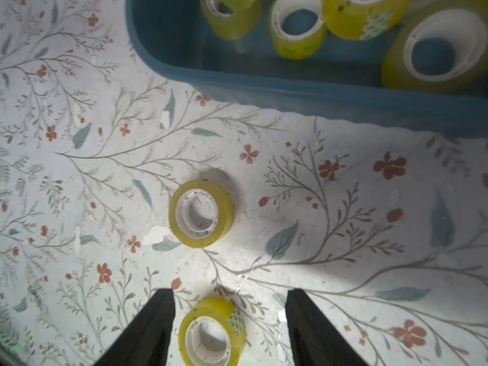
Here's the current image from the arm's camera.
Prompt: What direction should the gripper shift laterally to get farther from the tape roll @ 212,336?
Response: right

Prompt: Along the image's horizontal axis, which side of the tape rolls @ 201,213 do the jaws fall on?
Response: right

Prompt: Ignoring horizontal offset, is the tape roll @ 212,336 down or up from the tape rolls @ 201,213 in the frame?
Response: down

